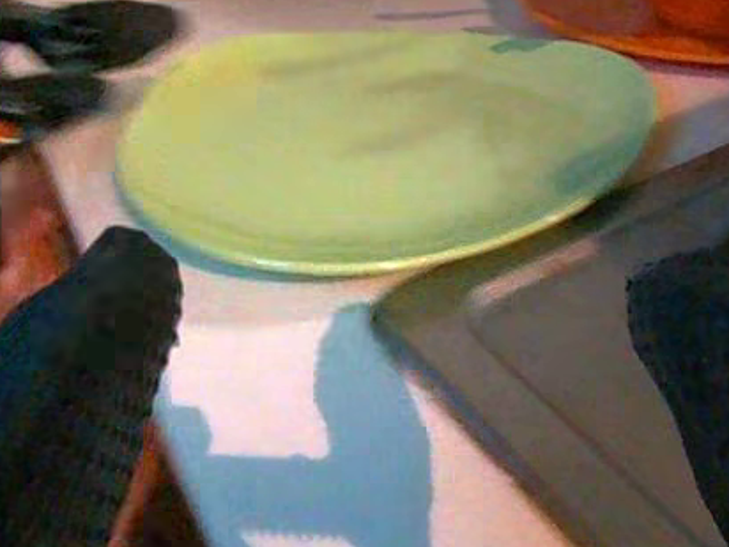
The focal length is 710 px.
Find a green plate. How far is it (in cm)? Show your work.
Location: (289, 153)
Edge pixels: (119, 153), (637, 153)
Size in pixels = 637 - 119 = 518 px
Actual size ≈ 21.1 cm
Distance = focal length * actual size / size in pixels = 710 * 21.1 / 518 = 28.9 cm
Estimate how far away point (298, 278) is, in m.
0.24
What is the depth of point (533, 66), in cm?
34.6
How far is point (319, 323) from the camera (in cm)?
22.1
